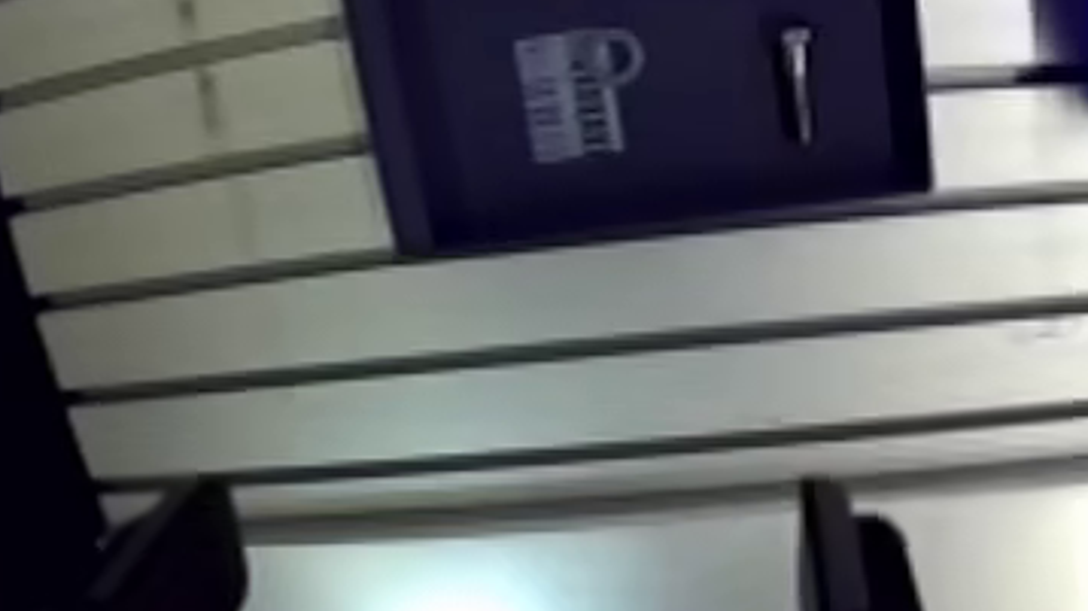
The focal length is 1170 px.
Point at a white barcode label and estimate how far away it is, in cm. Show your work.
Position in the image: (572, 65)
Edges: (575, 32), (595, 152)
Size in the image = √((595 - 575)² + (152 - 32)²) = 122 px
True size ≈ 4.8 cm
Depth = focal length · true size / size in the image = 1170 · 4.8 / 122 = 46.0 cm
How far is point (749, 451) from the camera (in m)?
0.51
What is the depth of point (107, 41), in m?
0.44
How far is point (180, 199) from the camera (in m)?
0.47
